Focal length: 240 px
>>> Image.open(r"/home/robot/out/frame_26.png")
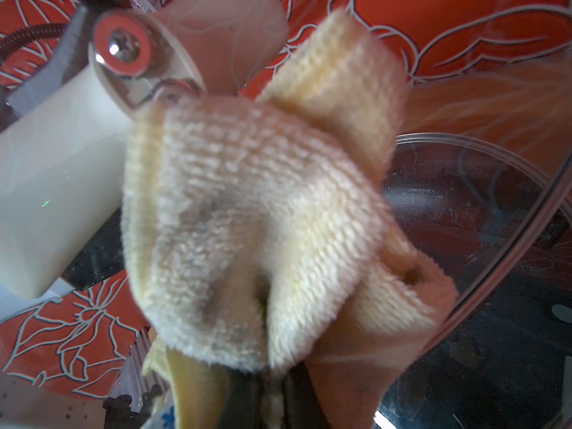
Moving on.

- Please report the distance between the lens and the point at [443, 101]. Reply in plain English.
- The distance between the lens and the point at [443, 101] is 40.5cm.
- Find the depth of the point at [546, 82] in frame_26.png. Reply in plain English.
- The camera sees the point at [546, 82] in frame_26.png at a depth of 32.2cm.
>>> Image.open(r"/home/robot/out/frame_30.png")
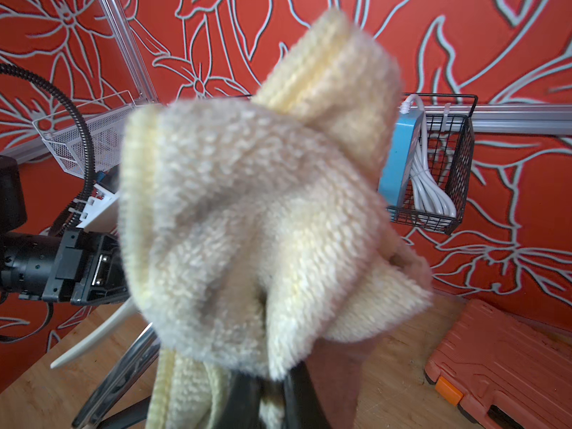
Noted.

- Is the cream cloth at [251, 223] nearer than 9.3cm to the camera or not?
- Yes
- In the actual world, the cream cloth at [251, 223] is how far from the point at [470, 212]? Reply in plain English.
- The segment joining the cream cloth at [251, 223] and the point at [470, 212] has a length of 55.5cm.
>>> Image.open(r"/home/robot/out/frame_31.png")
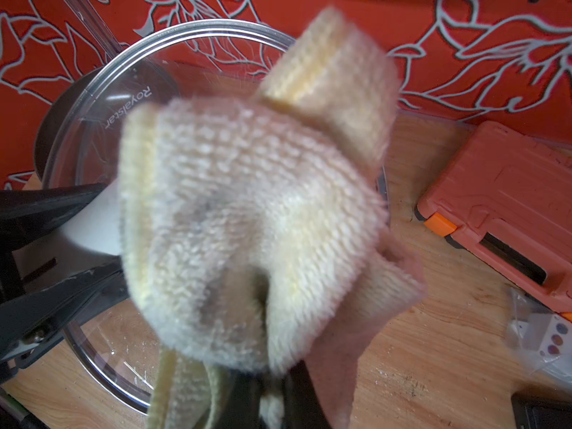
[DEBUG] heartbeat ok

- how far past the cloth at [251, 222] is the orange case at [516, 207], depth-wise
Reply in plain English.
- Measured from the camera, the orange case at [516, 207] sits behind the cloth at [251, 222] by 30.2cm.
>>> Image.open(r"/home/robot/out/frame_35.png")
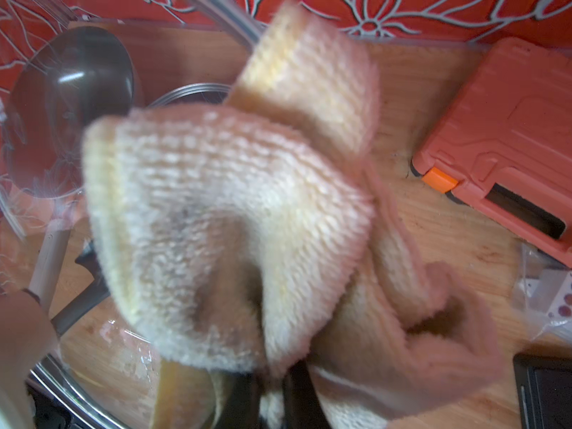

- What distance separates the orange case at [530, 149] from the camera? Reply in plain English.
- The orange case at [530, 149] sits 29.6cm from the camera.
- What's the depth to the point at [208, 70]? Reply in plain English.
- Relative to the camera, the point at [208, 70] sits at a depth of 47.1cm.
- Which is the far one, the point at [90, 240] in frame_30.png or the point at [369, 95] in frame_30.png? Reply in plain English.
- Measured from the camera, the farther of the point at [90, 240] in frame_30.png and the point at [369, 95] in frame_30.png is the point at [90, 240] in frame_30.png.
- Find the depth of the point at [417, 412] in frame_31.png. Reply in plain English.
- The scene depth at the point at [417, 412] in frame_31.png is 34.3cm.
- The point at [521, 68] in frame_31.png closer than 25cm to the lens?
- No
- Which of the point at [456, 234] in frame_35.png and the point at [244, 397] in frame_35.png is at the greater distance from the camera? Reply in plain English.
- When the point at [456, 234] in frame_35.png and the point at [244, 397] in frame_35.png are compared by camera distance, the farther is the point at [456, 234] in frame_35.png.
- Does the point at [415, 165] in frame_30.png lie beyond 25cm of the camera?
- Yes
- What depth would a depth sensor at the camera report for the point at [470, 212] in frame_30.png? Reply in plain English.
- The point at [470, 212] in frame_30.png lies at roughly 48.4cm from the camera.
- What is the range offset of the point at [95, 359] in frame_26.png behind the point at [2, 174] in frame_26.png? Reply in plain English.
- The point at [95, 359] in frame_26.png is farther from the camera than the point at [2, 174] in frame_26.png by 55.8cm.
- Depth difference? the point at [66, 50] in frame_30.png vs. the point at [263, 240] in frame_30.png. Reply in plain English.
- The range offset of the point at [66, 50] in frame_30.png beyond the point at [263, 240] in frame_30.png is 48.6cm.
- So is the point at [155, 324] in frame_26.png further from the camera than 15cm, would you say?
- No
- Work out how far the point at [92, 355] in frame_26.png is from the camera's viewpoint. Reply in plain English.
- From where the picture was taken, the point at [92, 355] in frame_26.png is about 63.3cm away.
